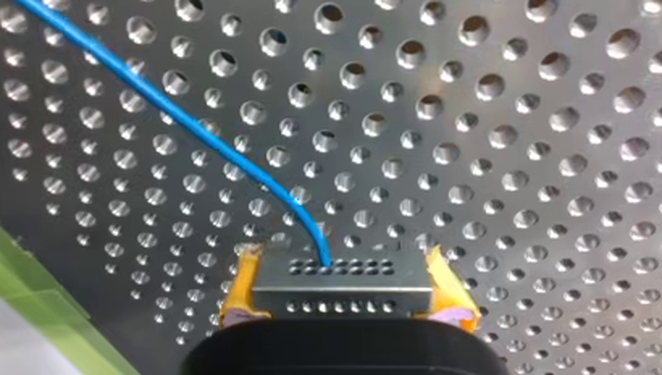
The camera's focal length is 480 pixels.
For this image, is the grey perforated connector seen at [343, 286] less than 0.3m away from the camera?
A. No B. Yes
B.
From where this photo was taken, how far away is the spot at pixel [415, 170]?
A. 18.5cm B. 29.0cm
A.
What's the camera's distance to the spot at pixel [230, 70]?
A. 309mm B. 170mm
B.
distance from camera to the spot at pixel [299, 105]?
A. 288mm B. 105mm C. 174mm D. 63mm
C.
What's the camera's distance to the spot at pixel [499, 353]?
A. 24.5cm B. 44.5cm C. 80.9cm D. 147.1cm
A.
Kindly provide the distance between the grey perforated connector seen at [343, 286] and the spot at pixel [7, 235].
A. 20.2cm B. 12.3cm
A.
